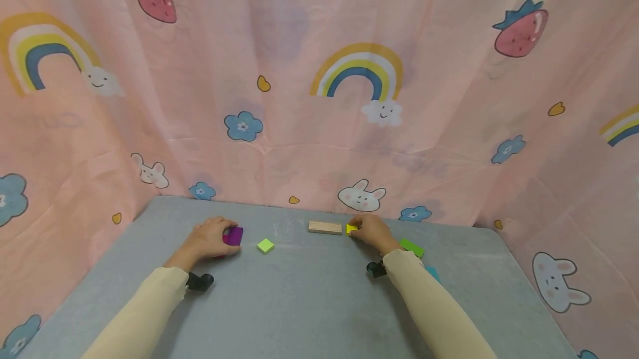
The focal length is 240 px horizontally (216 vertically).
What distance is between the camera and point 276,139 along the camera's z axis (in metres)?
0.566

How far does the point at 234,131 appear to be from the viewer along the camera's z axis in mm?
555

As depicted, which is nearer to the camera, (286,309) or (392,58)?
(392,58)

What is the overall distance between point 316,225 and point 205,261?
283mm

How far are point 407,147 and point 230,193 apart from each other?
48.8cm

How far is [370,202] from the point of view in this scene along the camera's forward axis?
67.4 centimetres

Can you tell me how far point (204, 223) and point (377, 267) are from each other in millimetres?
414

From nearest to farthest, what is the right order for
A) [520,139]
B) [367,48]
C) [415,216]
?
1. [367,48]
2. [520,139]
3. [415,216]

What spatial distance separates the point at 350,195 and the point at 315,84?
1.084ft

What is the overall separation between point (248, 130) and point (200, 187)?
262 millimetres

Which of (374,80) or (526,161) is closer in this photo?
(374,80)

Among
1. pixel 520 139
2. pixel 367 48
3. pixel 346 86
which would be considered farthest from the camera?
pixel 520 139

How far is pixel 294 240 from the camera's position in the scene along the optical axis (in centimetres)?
62.2

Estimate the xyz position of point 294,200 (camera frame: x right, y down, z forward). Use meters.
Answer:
(-0.046, 0.067, 0.693)

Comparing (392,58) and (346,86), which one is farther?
(346,86)

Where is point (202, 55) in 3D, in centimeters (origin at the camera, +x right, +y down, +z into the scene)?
(-20.3, -25.7, 45.2)

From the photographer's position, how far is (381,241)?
525 mm

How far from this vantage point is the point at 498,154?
55.4 centimetres

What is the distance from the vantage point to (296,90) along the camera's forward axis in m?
0.491

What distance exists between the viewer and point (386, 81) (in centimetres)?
45.9

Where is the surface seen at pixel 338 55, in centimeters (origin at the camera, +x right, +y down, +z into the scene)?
(5.1, -25.4, 44.7)

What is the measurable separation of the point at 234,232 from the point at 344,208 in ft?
1.006

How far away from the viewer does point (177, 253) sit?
481mm
